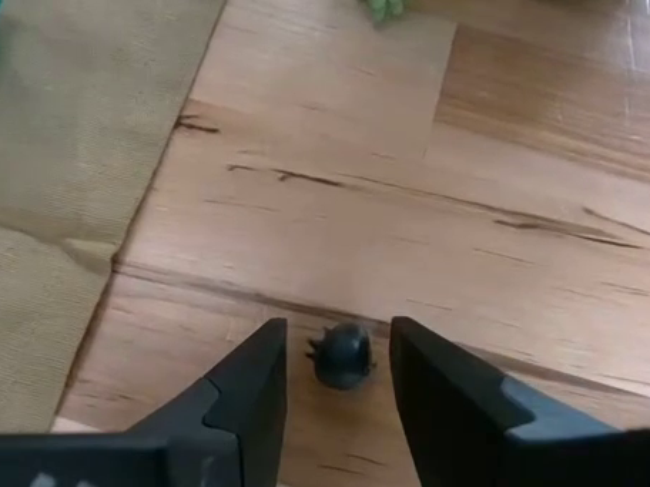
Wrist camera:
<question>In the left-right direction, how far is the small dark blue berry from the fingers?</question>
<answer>Left: 1 millimetre</answer>
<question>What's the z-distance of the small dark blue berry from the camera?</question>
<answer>About 110 millimetres</answer>
